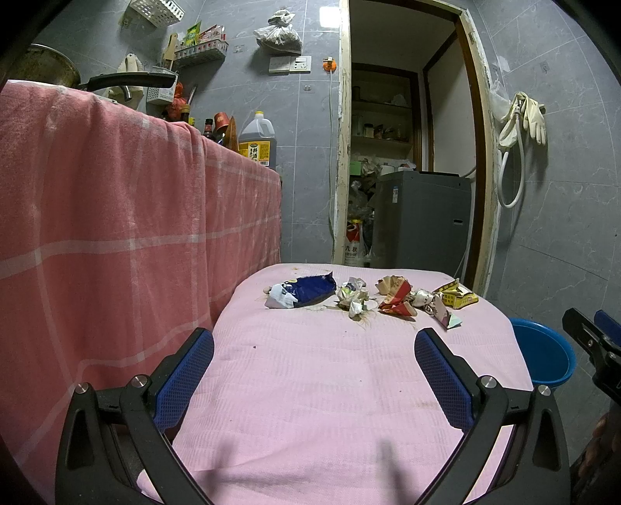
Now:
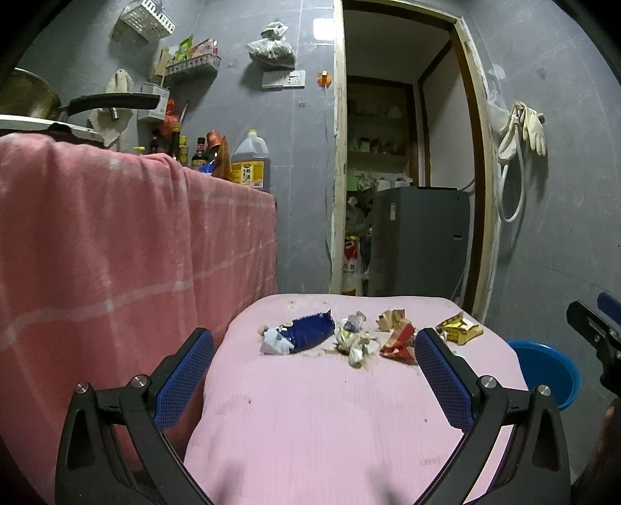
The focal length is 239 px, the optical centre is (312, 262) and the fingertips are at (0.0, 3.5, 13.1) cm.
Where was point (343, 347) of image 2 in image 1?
[344, 303]
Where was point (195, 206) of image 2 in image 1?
[210, 171]
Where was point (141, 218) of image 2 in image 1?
[165, 174]
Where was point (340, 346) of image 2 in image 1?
[341, 302]
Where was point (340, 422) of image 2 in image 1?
[340, 366]
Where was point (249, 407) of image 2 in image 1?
[254, 352]
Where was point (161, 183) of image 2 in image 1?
[183, 145]
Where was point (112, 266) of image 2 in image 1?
[137, 210]
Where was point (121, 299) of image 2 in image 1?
[142, 241]
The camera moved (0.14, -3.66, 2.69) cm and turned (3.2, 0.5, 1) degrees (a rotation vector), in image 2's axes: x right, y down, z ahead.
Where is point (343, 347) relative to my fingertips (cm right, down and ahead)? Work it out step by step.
Same point in image 1: (344, 303)
Lens distortion: too large to triangulate
Estimated depth ≈ 29.4 cm
Right of the camera ≈ 4.0 cm
Down from the camera ≈ 11.1 cm
From the fingertips = (right, down, depth) − fingertips = (4.0, 11.1, 29.4) − (0.0, 3.5, 13.1) = (4.0, 7.6, 16.3) cm
Between the fingers? no
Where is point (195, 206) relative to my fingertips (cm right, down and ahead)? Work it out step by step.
Same point in image 1: (210, 171)
Lens distortion: too large to triangulate
Estimated depth ≈ 27.1 cm
Right of the camera ≈ -14.8 cm
Down from the camera ≈ -7.1 cm
From the fingertips = (right, down, depth) − fingertips = (-14.8, -7.1, 27.1) − (0.0, 3.5, 13.1) = (-14.8, -10.6, 14.0) cm
Between the fingers? no
